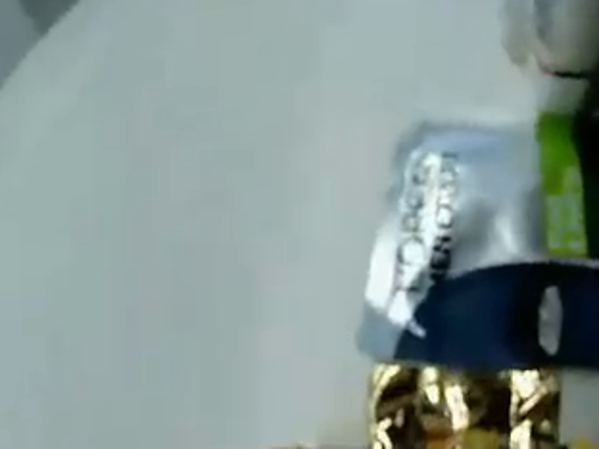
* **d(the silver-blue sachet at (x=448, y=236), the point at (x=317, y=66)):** 6 in
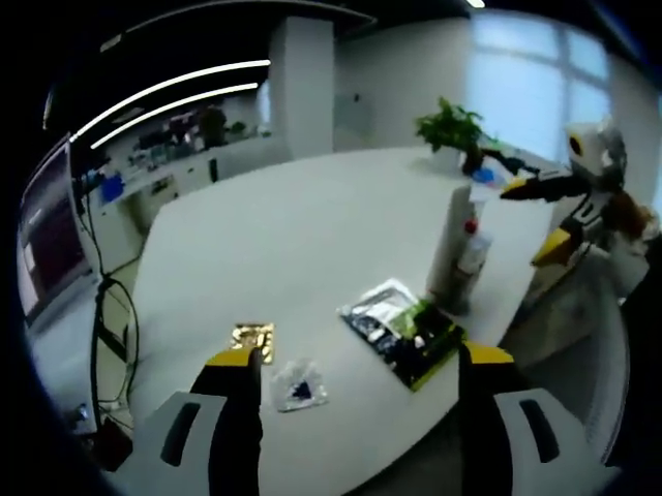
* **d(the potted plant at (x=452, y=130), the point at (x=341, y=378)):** 43 in
